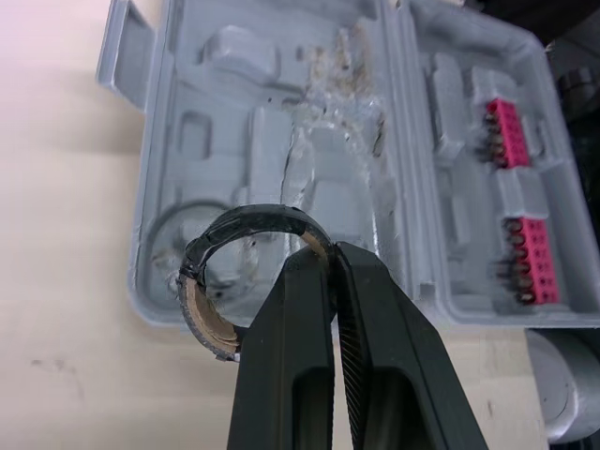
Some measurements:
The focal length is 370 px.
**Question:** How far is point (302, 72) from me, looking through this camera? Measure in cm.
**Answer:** It's about 19.1cm away.

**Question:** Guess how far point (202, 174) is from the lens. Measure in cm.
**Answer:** Looks like 16.2cm.

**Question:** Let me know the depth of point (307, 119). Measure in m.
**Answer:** Roughly 0.190m.

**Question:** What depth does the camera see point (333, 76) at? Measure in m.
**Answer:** Roughly 0.203m.

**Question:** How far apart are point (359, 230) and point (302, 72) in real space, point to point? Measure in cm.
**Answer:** Best guess: 8.7cm.

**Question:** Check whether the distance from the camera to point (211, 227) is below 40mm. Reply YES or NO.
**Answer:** NO

